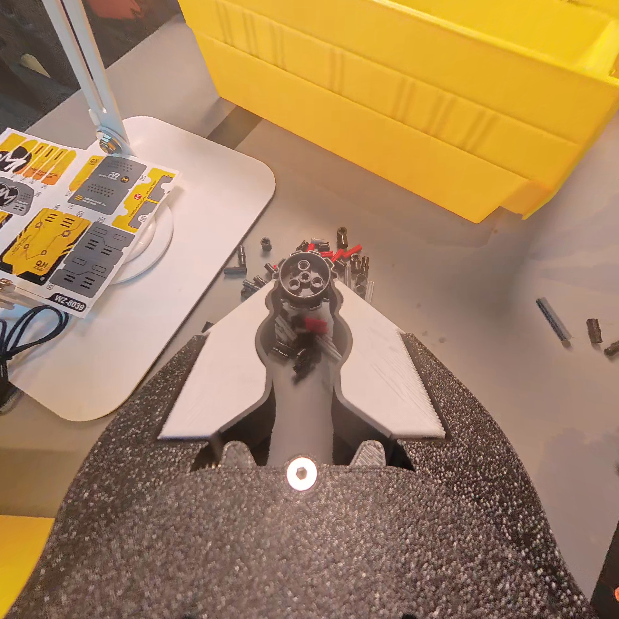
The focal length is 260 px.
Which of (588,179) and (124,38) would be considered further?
(124,38)

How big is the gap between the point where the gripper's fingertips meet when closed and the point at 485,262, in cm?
13.8

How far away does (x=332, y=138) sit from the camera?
0.693 feet

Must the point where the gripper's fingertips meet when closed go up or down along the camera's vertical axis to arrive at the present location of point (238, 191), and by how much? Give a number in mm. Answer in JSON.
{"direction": "up", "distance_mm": 81}

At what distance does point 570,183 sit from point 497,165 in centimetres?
12.2

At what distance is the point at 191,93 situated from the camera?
9.99 inches

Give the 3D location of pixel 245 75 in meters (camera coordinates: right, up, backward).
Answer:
(-0.052, 0.189, -0.210)

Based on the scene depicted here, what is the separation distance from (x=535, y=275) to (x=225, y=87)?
301mm

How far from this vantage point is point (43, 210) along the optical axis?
0.20 m

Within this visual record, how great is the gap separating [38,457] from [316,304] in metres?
0.18

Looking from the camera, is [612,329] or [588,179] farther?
[588,179]

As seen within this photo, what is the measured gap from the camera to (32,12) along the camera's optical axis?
125.6 centimetres

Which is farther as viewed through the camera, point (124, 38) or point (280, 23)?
point (124, 38)

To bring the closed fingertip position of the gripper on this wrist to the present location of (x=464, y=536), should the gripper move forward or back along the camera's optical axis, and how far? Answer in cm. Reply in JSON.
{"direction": "back", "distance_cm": 10.9}

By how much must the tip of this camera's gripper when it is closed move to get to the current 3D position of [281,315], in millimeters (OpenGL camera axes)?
(-18, -18, -21)

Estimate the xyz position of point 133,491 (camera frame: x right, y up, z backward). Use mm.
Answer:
(-36, -37, -53)

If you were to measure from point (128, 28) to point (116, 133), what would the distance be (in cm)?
192.0

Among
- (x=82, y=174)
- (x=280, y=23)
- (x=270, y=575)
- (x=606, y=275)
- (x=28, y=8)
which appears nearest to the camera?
(x=270, y=575)

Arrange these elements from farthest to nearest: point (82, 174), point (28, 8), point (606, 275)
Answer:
point (28, 8), point (82, 174), point (606, 275)

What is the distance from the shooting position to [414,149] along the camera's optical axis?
0.587 feet

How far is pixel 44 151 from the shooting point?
0.23 metres

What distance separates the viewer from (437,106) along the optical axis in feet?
0.48

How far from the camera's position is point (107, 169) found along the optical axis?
0.21 m

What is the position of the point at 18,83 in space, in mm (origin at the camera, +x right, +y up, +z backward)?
(-1347, 1048, -1203)

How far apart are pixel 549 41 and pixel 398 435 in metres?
0.37

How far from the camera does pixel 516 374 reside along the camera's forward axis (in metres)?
0.17

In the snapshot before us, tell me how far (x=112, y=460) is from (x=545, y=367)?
0.739 ft
